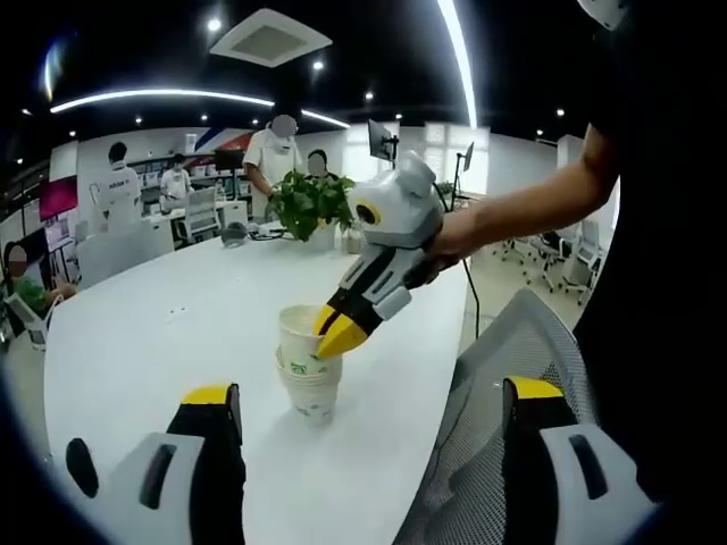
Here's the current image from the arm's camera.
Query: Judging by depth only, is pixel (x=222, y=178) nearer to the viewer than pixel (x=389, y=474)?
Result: no
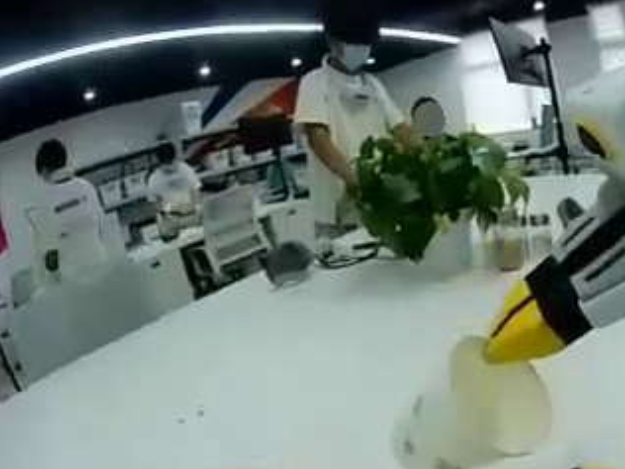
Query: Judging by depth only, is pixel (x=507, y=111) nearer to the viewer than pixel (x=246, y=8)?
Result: no
